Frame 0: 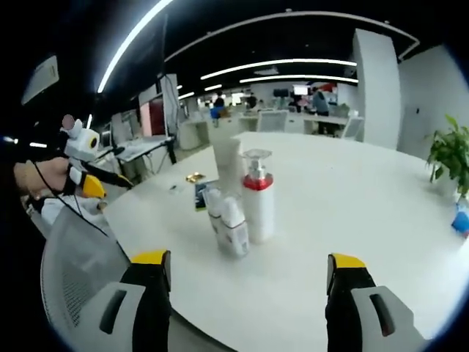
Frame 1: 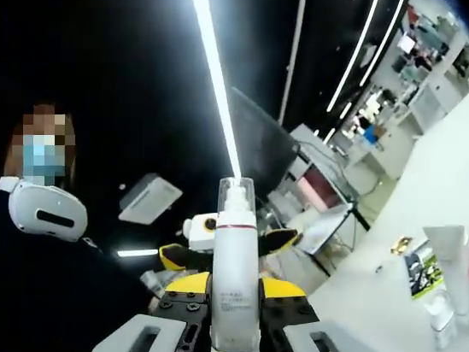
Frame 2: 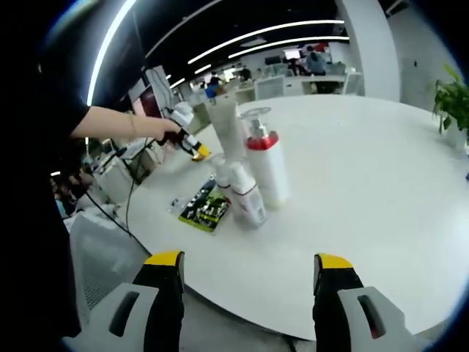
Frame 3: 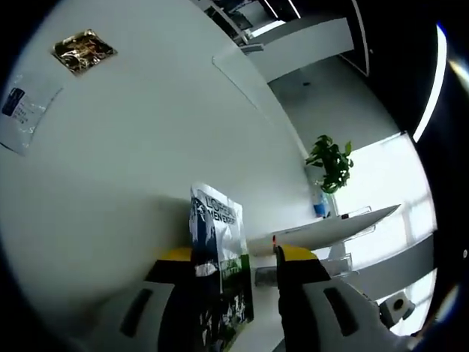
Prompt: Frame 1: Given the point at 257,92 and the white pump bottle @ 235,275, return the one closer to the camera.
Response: white pump bottle @ 235,275

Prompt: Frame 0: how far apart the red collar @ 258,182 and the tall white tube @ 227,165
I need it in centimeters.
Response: 5.4

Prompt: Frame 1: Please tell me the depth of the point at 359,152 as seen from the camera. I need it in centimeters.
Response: 280.4

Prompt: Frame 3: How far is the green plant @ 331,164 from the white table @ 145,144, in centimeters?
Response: 96.0

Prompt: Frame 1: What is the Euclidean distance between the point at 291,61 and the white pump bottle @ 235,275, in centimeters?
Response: 343.4

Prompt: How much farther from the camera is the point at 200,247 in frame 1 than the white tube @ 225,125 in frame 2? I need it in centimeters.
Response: 5.7

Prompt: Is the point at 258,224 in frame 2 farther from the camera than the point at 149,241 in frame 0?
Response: No

